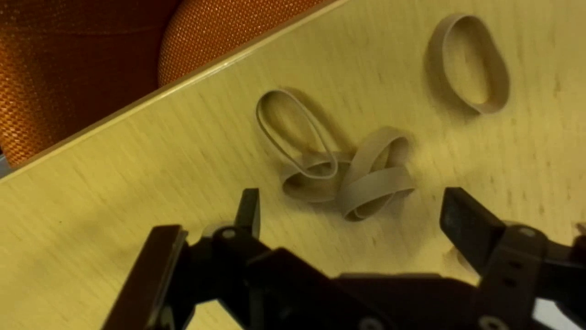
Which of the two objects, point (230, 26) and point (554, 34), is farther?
point (230, 26)

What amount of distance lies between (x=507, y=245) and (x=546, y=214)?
142 mm

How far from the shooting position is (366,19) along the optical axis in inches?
6.14

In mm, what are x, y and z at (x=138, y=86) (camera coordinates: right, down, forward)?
(-199, -102, 433)

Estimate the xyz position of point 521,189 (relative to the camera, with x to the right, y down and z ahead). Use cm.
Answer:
(13.6, 1.4, 20.1)

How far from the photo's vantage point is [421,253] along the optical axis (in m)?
0.224

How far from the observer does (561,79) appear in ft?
0.556

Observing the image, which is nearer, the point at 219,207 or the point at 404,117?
the point at 404,117

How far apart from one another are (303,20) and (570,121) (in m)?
0.152

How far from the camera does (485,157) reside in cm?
19.0

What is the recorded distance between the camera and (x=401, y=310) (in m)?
0.082

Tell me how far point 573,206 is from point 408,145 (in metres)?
0.117

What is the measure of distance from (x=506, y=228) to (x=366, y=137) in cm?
8.5

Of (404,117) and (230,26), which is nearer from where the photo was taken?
(404,117)

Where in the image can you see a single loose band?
[498, 82]

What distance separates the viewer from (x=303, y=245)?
220mm

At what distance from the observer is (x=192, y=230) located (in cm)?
21.3

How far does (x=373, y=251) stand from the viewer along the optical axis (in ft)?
0.733
